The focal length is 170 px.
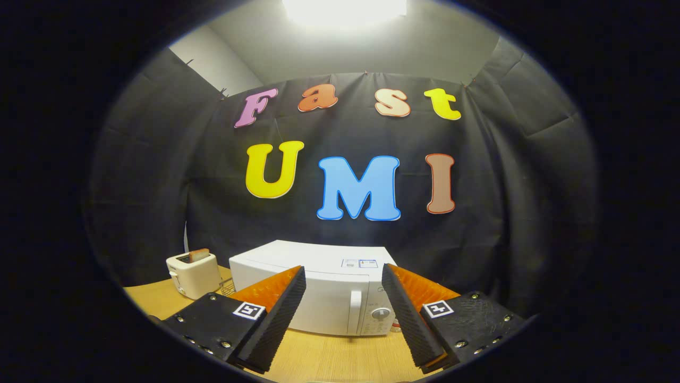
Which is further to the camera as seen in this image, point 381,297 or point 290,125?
point 290,125

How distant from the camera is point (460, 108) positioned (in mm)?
690

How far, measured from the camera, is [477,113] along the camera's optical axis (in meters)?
0.664

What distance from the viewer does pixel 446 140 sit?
0.674m

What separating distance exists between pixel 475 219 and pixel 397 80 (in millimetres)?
968

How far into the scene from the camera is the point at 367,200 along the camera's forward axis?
2.237 ft

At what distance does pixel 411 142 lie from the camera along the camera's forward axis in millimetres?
687

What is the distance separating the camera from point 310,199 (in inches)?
27.94

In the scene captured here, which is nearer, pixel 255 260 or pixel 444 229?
pixel 255 260

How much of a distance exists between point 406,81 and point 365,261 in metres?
1.091

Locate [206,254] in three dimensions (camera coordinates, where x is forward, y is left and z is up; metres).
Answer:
(0.456, 0.506, -0.234)

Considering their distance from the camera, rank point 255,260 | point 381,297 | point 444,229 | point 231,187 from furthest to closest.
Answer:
point 231,187 → point 444,229 → point 255,260 → point 381,297

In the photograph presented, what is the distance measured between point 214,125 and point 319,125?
0.765 m

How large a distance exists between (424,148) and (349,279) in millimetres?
665

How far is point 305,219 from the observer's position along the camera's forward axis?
704mm

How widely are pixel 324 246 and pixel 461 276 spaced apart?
66.3 centimetres

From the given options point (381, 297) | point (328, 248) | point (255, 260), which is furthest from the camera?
point (328, 248)

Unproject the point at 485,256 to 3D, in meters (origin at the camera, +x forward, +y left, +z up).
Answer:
(0.565, -0.658, -0.312)

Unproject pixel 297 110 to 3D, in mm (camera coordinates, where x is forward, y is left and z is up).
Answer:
(788, 252, 534)

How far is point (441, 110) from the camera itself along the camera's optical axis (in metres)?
0.700

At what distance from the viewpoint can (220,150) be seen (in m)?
0.776

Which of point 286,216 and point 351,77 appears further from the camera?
point 351,77

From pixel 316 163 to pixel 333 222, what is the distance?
0.292m
